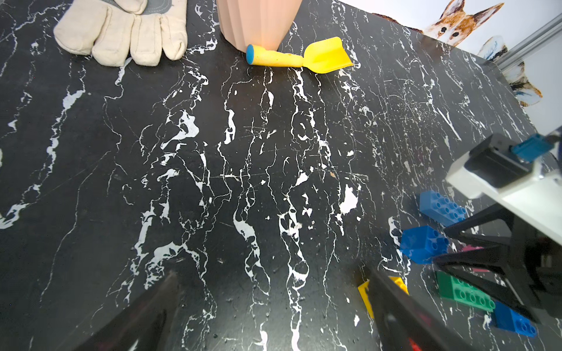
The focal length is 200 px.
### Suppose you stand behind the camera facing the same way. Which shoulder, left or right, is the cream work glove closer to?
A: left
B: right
A: left

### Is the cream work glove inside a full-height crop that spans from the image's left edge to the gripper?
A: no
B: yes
B: yes

